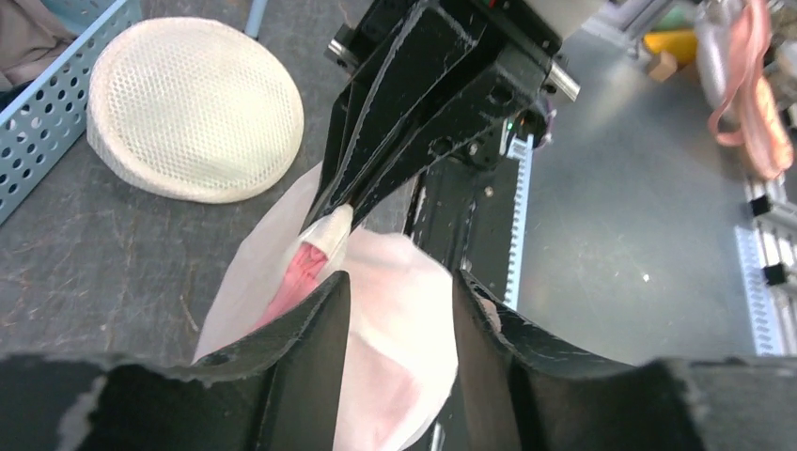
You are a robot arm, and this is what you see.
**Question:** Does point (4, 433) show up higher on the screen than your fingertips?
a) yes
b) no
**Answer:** b)

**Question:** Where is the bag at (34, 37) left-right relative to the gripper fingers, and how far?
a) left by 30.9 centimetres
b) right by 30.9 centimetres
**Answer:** a)

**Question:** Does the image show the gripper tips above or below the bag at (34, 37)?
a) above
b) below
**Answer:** b)

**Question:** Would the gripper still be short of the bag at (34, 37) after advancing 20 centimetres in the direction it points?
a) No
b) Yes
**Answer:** b)

